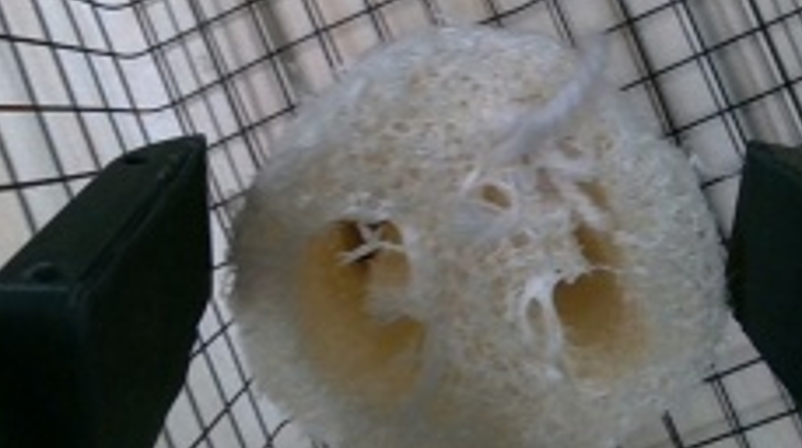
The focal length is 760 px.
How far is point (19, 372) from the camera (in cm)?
6.5
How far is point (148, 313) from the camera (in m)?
0.075
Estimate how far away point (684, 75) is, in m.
0.168
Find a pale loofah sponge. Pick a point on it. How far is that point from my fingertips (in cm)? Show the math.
Where the fingertips would meet: at (454, 170), depth ≈ 11.2 cm
Pale loofah sponge: at (481, 295), depth ≈ 7.8 cm
Ahead = object depth − fingertip depth = 7.8 − 11.2 = -3.4 cm
Right of the fingertips ≈ 0.0 cm
Down from the fingertips ≈ 1.1 cm
Straight-line distance = √(ahead² + right² + down²) = √((-3.4)² + 0.0² + 1.1²) = 3.6 cm
